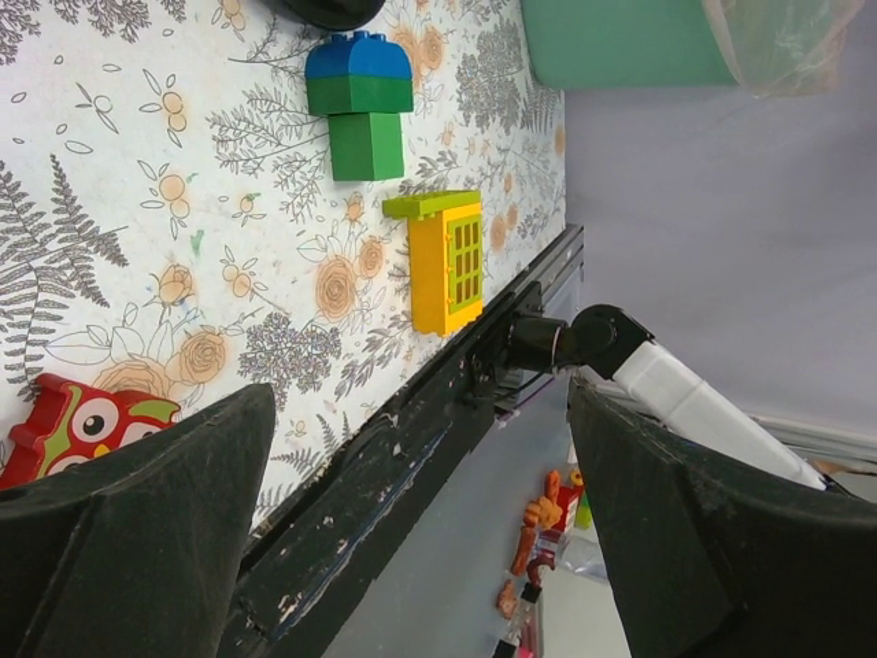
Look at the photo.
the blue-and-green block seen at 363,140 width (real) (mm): 45
